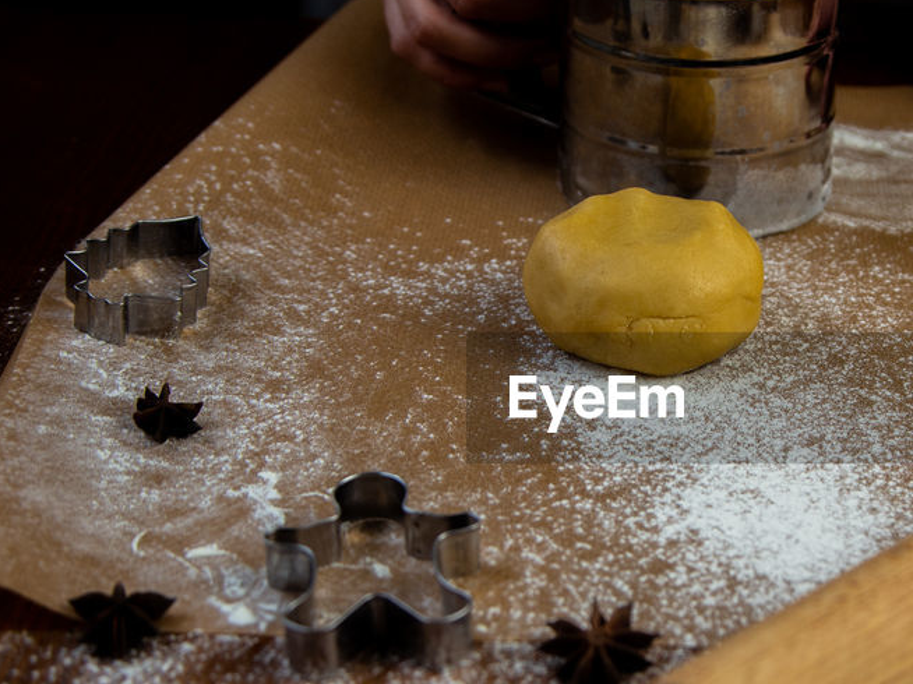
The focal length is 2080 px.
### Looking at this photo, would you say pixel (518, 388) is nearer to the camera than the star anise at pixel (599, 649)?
no

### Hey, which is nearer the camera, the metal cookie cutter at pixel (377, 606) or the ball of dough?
The metal cookie cutter, by the look of it.

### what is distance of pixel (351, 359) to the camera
Approximately 25.1 inches.

